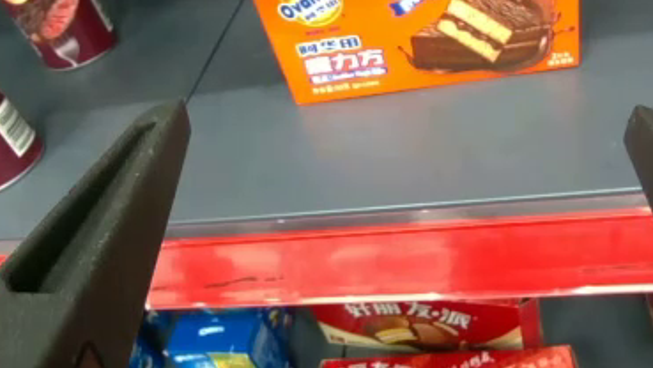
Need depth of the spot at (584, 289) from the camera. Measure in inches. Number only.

10.6

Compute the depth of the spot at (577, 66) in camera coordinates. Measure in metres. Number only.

0.331

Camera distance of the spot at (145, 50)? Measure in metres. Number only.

0.493

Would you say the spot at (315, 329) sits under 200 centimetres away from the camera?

yes

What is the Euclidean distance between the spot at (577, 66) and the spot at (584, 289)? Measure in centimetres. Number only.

13.8

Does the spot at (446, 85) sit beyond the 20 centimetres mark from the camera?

yes

